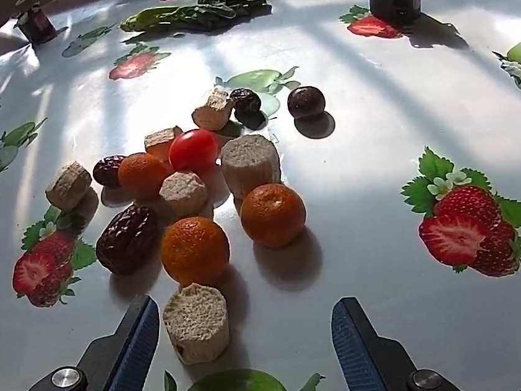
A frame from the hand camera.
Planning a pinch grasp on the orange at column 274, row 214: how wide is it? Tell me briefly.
Just about 3.2 centimeters.
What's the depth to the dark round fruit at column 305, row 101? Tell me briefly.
Its depth is about 25.1 centimeters.
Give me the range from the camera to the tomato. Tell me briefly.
Estimated at 23.4 centimeters.
